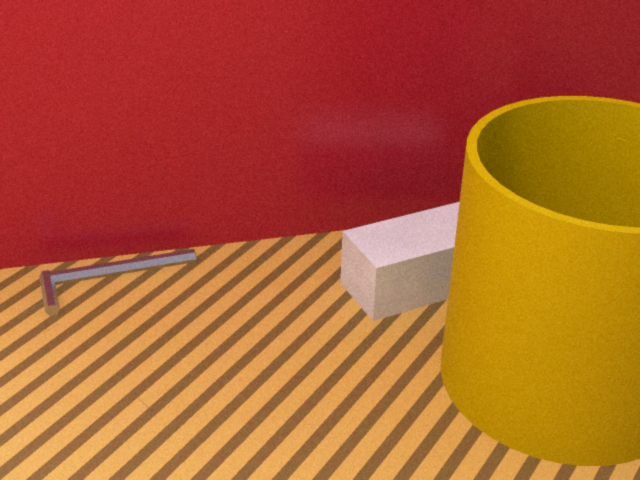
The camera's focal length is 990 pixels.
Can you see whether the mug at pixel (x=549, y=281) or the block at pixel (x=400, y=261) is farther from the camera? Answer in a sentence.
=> For the mug at pixel (x=549, y=281) versus the block at pixel (x=400, y=261), the deeper object is the block.
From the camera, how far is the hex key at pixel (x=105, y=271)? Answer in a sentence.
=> Relative to the camera, the hex key at pixel (x=105, y=271) sits at a depth of 37.6 cm.
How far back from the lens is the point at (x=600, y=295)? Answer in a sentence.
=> The point at (x=600, y=295) sits 26.8 cm from the camera.
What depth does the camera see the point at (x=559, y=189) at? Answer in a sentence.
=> The distance between the lens and the point at (x=559, y=189) is 34.0 cm.
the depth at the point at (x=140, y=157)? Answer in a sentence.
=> As far as I can tell, the point at (x=140, y=157) is 36.9 cm from the camera.
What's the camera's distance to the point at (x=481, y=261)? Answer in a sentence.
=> The image puts the point at (x=481, y=261) at a depth of 28.8 cm.
